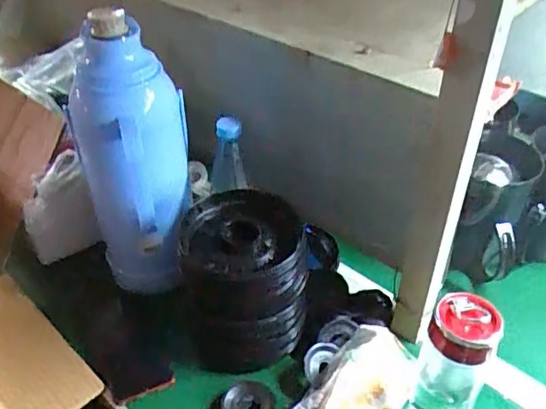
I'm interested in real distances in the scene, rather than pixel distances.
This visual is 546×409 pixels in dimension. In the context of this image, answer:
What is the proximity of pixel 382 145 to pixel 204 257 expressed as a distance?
0.313 metres

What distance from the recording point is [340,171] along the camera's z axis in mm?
894

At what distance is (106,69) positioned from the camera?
613mm

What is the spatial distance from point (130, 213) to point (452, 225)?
39.0 cm

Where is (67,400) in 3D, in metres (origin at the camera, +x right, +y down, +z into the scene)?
(-0.246, 0.234, 0.654)

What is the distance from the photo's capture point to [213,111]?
3.112 ft

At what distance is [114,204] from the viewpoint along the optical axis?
2.255ft

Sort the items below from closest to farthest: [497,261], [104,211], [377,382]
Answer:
[377,382]
[104,211]
[497,261]

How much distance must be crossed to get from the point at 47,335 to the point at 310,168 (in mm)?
484

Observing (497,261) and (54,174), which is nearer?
(54,174)

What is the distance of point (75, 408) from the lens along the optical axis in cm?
65.2

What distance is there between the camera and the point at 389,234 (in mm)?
919

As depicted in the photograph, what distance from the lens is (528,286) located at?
2.692ft

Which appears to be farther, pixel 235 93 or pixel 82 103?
pixel 235 93

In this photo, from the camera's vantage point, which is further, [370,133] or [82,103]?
[370,133]

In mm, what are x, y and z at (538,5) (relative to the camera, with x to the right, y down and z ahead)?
(447, -334, 924)

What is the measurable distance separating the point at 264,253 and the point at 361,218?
1.208 ft

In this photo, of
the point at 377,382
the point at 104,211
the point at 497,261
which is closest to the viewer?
the point at 377,382

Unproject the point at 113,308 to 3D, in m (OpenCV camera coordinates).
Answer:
(-0.237, 0.154, 0.814)

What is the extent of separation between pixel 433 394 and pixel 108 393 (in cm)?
37.5

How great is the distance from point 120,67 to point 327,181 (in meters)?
0.411

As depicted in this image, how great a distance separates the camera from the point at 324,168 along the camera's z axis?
90.7 cm

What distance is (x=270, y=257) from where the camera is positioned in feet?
1.996
